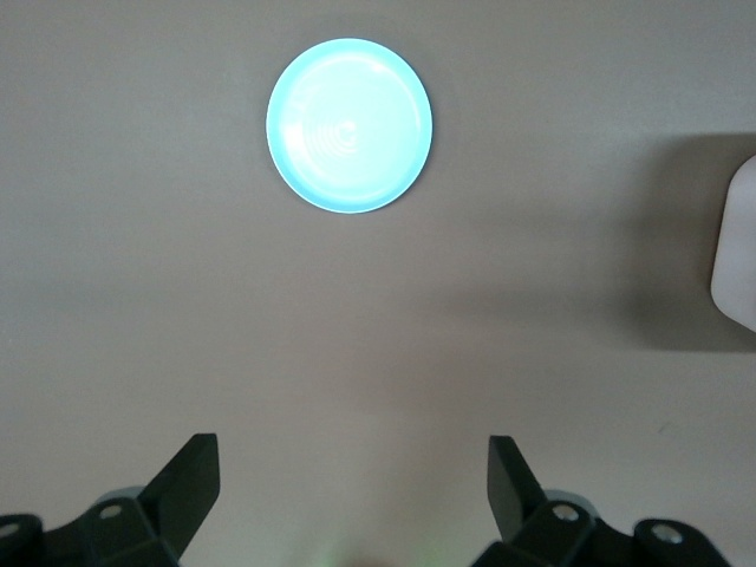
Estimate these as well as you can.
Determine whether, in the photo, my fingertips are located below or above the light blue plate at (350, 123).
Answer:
below
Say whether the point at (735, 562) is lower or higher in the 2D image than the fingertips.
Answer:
lower
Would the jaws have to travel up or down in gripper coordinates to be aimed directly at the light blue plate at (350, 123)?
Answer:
up
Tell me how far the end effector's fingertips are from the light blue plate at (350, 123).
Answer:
0.436 meters
